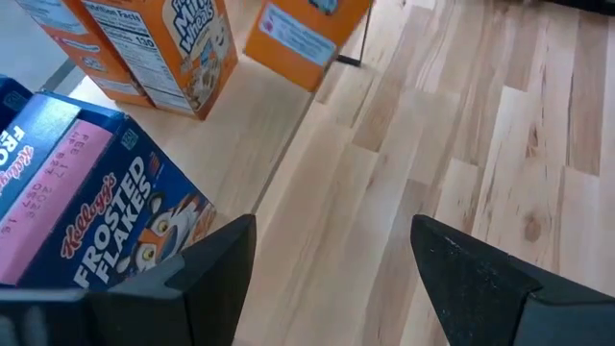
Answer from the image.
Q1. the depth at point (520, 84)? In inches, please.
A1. 17.6 inches

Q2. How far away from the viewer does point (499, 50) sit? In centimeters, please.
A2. 47.4 centimeters

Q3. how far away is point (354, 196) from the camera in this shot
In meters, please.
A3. 0.385 meters

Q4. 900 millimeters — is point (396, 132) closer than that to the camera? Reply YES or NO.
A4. YES

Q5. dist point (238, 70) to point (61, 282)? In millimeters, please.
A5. 216 millimeters

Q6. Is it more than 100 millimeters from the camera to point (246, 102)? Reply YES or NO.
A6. YES

